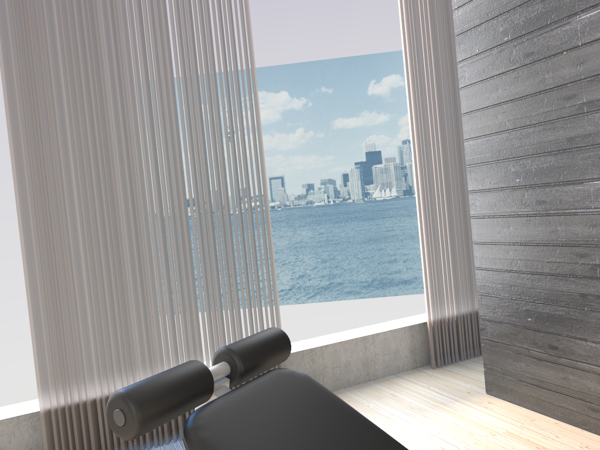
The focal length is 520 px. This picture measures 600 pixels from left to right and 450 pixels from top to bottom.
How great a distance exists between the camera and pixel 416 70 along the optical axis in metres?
3.00

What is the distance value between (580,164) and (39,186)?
218 cm

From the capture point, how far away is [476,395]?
2.58 meters

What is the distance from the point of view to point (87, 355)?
2.24 m

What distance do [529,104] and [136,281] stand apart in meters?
1.88

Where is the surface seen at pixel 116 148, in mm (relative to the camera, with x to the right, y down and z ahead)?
(-804, -336, 2282)

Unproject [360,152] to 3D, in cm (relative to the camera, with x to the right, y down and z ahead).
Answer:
(367, -442, 3148)

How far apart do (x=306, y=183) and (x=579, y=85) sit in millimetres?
29898

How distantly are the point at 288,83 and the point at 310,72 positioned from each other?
1.50 metres

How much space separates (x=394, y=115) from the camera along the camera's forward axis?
31.3 metres

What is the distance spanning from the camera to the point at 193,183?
95.7 inches

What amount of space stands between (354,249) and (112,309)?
2976 centimetres

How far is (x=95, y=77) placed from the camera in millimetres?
2250

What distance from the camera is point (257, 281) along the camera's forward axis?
2.56m

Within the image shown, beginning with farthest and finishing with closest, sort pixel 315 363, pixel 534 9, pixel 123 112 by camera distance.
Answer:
pixel 315 363 → pixel 123 112 → pixel 534 9

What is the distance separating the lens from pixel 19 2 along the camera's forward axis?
213 cm

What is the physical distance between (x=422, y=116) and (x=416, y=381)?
151 centimetres

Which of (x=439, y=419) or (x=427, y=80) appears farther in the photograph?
(x=427, y=80)

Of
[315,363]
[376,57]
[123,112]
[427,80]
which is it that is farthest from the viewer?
[376,57]

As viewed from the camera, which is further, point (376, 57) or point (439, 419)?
point (376, 57)

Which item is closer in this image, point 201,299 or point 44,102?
point 44,102

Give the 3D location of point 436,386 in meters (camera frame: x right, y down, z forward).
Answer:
(0.72, 0.86, 2.76)

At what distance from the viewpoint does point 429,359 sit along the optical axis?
10.2 feet
